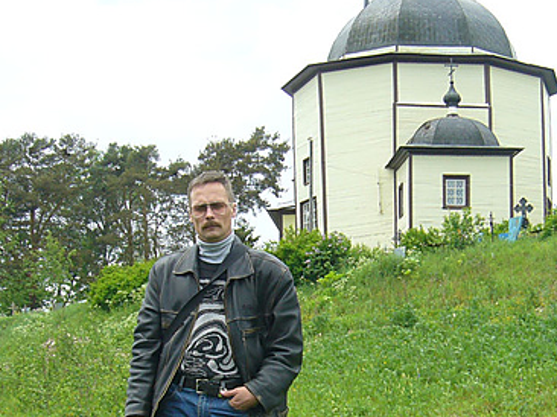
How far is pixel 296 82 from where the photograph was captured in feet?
132

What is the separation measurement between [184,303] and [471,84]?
33602mm

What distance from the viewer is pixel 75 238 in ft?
206

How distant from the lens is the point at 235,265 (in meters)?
4.49

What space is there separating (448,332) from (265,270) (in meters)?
12.7

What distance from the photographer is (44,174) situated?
205 feet

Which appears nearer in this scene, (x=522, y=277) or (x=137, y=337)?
(x=137, y=337)

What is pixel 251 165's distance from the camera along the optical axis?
195 feet

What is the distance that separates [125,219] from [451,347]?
159 feet

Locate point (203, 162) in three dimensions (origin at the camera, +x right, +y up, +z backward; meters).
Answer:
(-4.67, 2.87, -60.48)

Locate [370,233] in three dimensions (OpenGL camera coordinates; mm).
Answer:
(3557, -968, -36666)

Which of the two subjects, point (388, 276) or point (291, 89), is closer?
point (388, 276)

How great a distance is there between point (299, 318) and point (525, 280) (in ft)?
55.1

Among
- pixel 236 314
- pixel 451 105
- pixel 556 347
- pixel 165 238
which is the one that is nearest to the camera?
pixel 236 314

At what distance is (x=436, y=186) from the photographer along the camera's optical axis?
109 ft

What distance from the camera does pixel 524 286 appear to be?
19.8 m

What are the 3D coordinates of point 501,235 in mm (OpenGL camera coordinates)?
(6742, -795, -28457)

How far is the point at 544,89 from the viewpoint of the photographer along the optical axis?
38951mm

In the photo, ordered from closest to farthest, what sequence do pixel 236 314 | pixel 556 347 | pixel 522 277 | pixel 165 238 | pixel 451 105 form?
pixel 236 314 < pixel 556 347 < pixel 522 277 < pixel 451 105 < pixel 165 238

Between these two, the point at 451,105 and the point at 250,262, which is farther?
the point at 451,105

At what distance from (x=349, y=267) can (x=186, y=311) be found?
81.2 ft

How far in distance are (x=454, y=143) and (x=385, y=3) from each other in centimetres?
855

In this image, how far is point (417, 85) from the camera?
36.7 m
